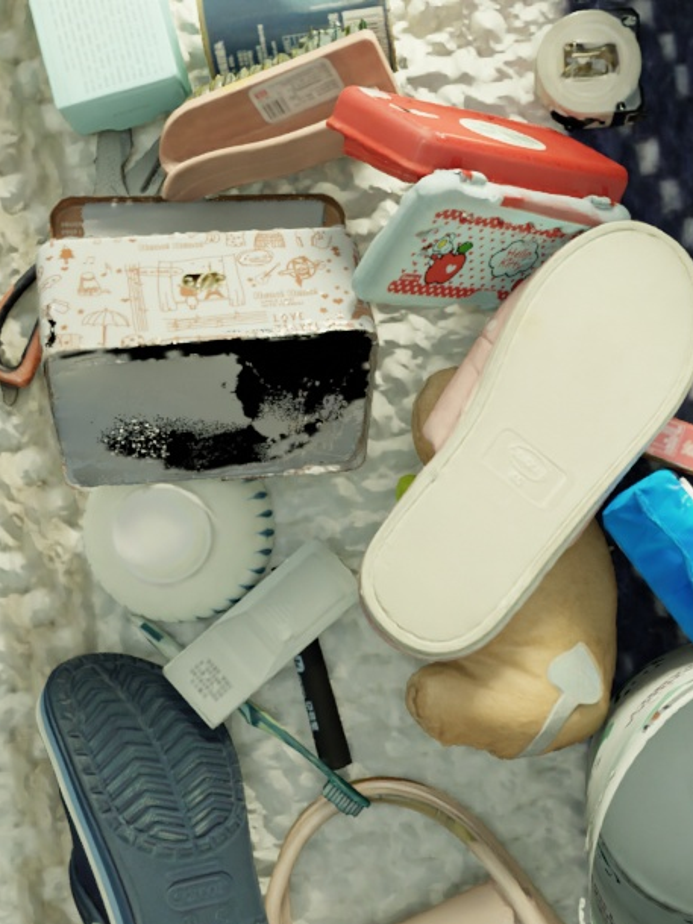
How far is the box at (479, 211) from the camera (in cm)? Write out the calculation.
Edges: (354, 159), (611, 159)
True size across the view ≈ 14.3 cm
Size in pixels = 611 − 354 = 257 px
Focal length ≈ 1390 px
Distance = focal length × true size ÷ size in pixels = 1390 × 14.3 ÷ 257 = 77.3 cm
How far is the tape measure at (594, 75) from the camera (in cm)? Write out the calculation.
Edges: (588, 8), (588, 128)
True size across the view ≈ 7.2 cm
Size in pixels = 128 − 8 = 120 px
Distance = focal length × true size ÷ size in pixels = 1390 × 7.2 ÷ 120 = 83.4 cm
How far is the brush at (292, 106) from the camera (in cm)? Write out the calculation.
Edges: (162, 167), (392, 75)
True size across the view ≈ 14.0 cm
Size in pixels = √((392 − 162)² + (167 − 75)²) = 248 px
Distance = focal length × true size ÷ size in pixels = 1390 × 14.0 ÷ 248 = 78.5 cm
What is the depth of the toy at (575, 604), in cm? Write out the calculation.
Edges: (454, 367), (442, 743)
True size across the view ≈ 21.8 cm
Size in pixels = √((454 − 442)² + (743 − 367)²) = 376 px
Distance = focal length × true size ÷ size in pixels = 1390 × 21.8 ÷ 376 = 80.6 cm
